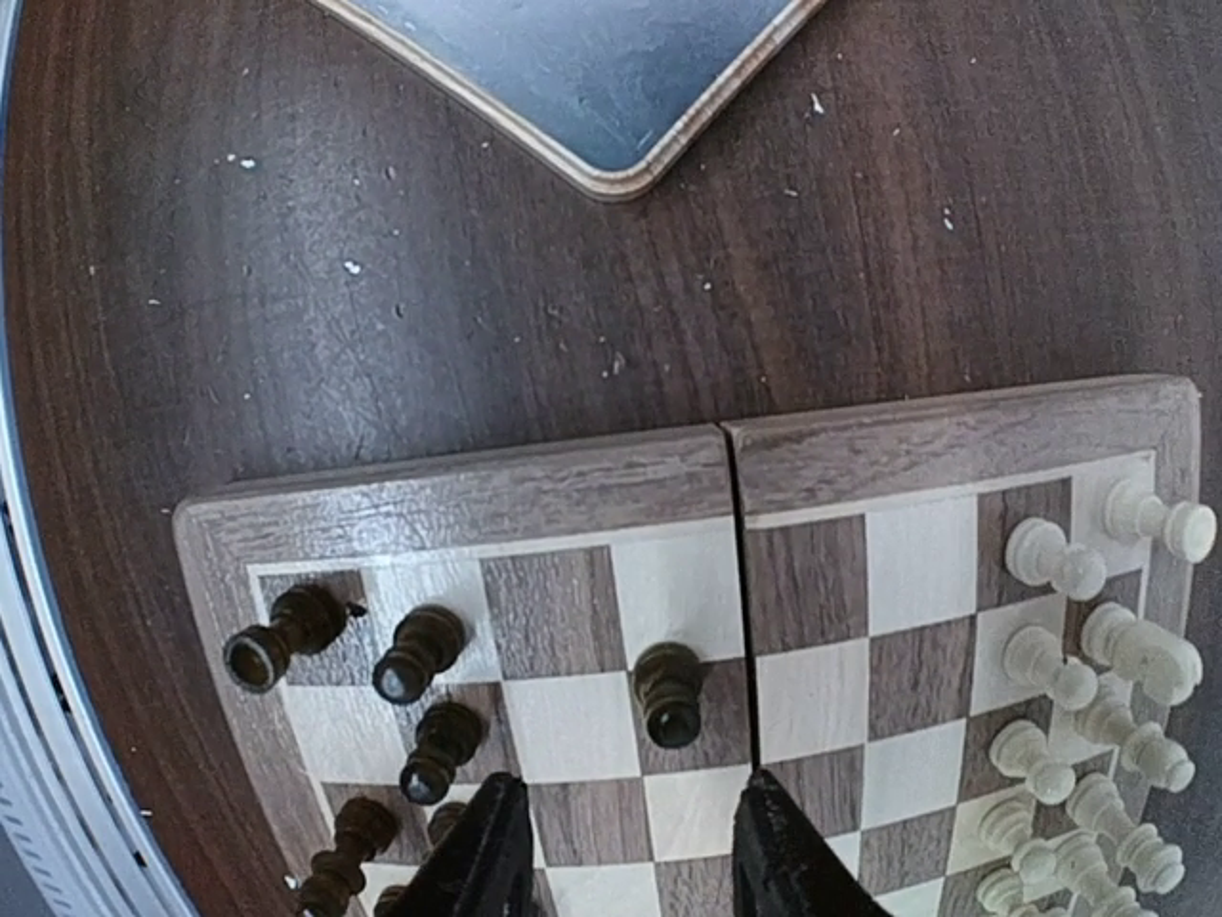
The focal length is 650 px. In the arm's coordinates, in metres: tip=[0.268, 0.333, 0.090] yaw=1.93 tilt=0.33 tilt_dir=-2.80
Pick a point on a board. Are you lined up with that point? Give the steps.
Board: at (774, 545)
Spot straight below the gripper: (629, 696)
Error right in the image ~ 0.032 m
Error up in the image ~ 0.029 m
Image right, in the arm's axes = (cos(yaw), sin(yaw)) = (cos(1.93), sin(1.93)) = (-0.352, 0.936)
Image up, in the arm's axes = (-sin(yaw), cos(yaw)) = (-0.936, -0.352)
Move = error right * image right + error up * image up = 0.032 * (-0.352, 0.936) + 0.029 * (-0.936, -0.352) = (-0.038, 0.020) m
New position = tip + move = (0.268, 0.333) + (-0.038, 0.020) = (0.230, 0.353) m
Length of the move = sqrt((-0.038)**2 + 0.020**2) = 0.043 m
Lined up (within 0.02 m)? 0.043 >= 0.02, so no
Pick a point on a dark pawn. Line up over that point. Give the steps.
Dark pawn: at (430, 639)
Spot straight below the gripper: (629, 696)
Error right in the image ~ -0.043 m
Error up in the image ~ 0.012 m
Image right, in the arm's axes = (cos(yaw), sin(yaw)) = (cos(1.93), sin(1.93)) = (-0.352, 0.936)
Image up, in the arm's axes = (-sin(yaw), cos(yaw)) = (-0.936, -0.352)
Move = error right * image right + error up * image up = -0.043 * (-0.352, 0.936) + 0.012 * (-0.936, -0.352) = (0.004, -0.044) m
New position = tip + move = (0.268, 0.333) + (0.004, -0.044) = (0.272, 0.289) m
Length of the move = sqrt(0.004**2 + (-0.044)**2) = 0.044 m
Already lined up (within 0.02 m)? 0.044 >= 0.02, so no
